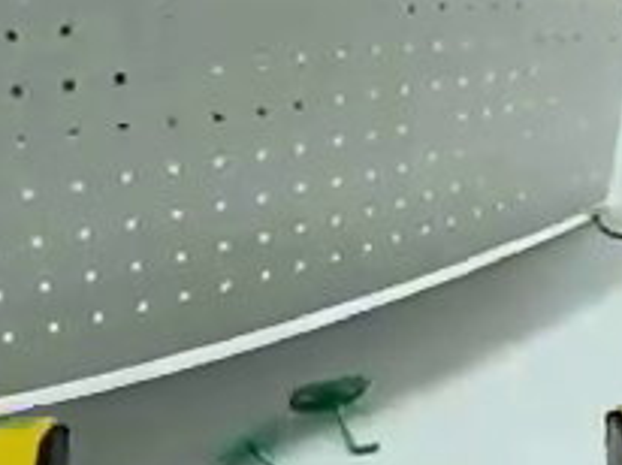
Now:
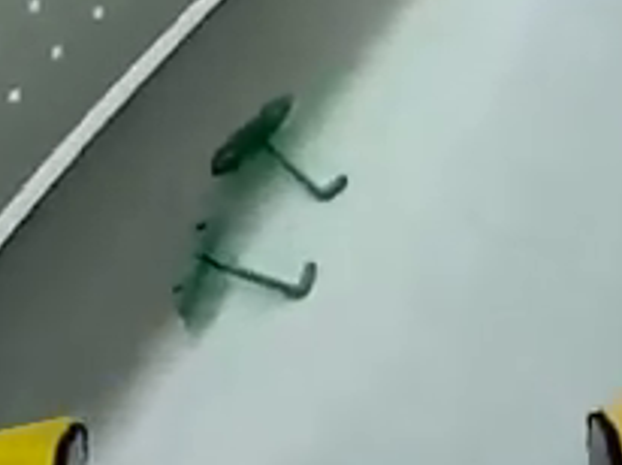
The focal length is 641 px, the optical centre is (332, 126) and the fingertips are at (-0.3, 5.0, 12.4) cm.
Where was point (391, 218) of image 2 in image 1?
out of view
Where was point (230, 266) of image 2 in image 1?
[266, 460]
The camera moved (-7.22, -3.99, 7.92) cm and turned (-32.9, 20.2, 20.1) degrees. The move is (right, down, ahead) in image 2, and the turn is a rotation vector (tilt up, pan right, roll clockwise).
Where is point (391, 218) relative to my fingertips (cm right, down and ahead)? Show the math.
Match in image 1: out of view, so can't triangulate
Estimated depth ≈ 24.4 cm
Right of the camera = (x - centre x) * depth / focal length = (391 - 332) * 24.4 / 641 = 2.2 cm
Down from the camera = (y - centre y) * depth / focal length = (218 - 126) * 24.4 / 641 = 3.5 cm
From the fingertips = (right, down, depth) - fingertips = (2.2, 3.5, 24.4) - (-0.3, 5.0, 12.4) = (2.5, -1.5, 12.0) cm
Between the fingers? no
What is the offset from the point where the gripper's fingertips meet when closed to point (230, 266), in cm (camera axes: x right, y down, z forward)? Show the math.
Match in image 1: (266, 460)
Lens distortion: too large to triangulate
Estimated depth ≈ 22.6 cm
Right of the camera = (x - centre x) * depth / focal length = (230 - 332) * 22.6 / 641 = -3.6 cm
Down from the camera = (y - centre y) * depth / focal length = (266 - 126) * 22.6 / 641 = 4.9 cm
From the fingertips = (right, down, depth) - fingertips = (-3.6, 4.9, 22.6) - (-0.3, 5.0, 12.4) = (-3.3, -0.1, 10.2) cm
Between the fingers? no
